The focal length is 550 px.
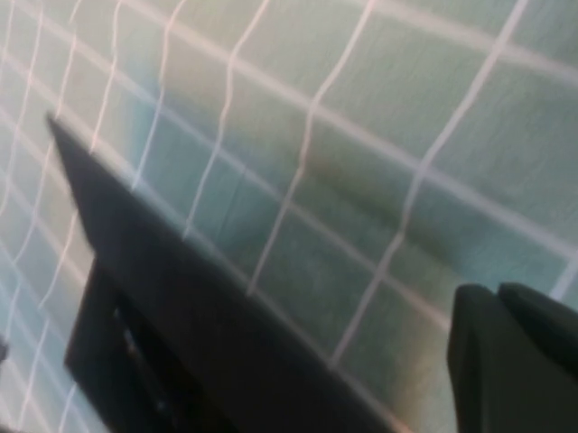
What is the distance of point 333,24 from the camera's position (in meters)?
0.20

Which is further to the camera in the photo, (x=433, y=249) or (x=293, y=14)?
(x=293, y=14)

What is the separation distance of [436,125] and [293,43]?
0.07 metres

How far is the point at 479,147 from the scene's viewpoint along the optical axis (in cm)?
16.6

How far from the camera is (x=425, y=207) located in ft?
0.58

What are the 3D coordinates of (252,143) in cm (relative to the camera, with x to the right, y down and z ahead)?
(-1.5, -3.6, 23.1)

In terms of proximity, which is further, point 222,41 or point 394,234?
point 222,41

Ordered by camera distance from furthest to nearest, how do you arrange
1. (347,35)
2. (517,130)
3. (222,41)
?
(222,41) > (347,35) > (517,130)

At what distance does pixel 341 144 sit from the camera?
0.20 metres

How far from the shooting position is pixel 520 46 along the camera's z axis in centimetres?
15.8

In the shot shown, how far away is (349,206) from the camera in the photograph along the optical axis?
19.6cm

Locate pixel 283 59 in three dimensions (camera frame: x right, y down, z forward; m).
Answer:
(-0.002, -0.067, 0.216)

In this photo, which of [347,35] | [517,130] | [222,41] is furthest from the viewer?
[222,41]

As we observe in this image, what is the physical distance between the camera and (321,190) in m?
0.20

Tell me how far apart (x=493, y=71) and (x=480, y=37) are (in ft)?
0.04

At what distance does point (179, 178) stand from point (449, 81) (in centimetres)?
13.9

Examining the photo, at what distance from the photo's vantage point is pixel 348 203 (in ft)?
0.64

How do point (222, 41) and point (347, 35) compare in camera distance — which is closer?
point (347, 35)

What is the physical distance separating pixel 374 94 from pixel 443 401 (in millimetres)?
105

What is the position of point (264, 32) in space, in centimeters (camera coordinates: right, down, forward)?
(-0.9, -7.9, 22.3)

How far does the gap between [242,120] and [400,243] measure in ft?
0.30

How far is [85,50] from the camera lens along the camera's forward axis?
1.049 feet

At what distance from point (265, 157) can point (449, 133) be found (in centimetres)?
8.1
